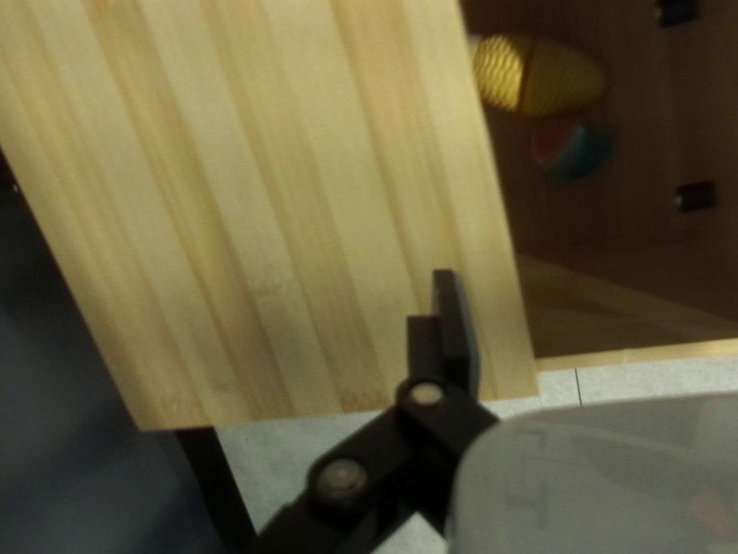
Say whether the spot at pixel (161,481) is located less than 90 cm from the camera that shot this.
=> Yes.
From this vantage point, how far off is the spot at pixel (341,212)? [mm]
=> The spot at pixel (341,212) sits about 198 mm away.
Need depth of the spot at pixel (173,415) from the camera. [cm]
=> Somewhere near 26 cm.
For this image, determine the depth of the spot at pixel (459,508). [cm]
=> Somewhere near 7 cm.
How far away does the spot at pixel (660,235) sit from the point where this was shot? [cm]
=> 31 cm from the camera.
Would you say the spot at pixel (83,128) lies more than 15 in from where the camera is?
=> No.
